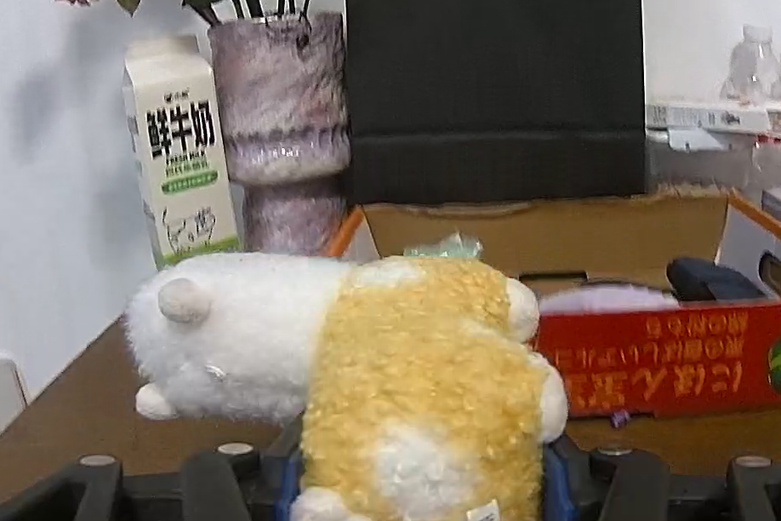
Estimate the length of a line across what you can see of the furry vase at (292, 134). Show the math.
True size ~ 11.1 cm
Edge pixels: (224, 140), (347, 130)
Size in pixels = sqrt((347 - 224)**2 + (140 - 130)**2) = 123 px
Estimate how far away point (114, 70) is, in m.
0.644
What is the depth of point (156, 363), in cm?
16.1
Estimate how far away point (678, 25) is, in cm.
59.5
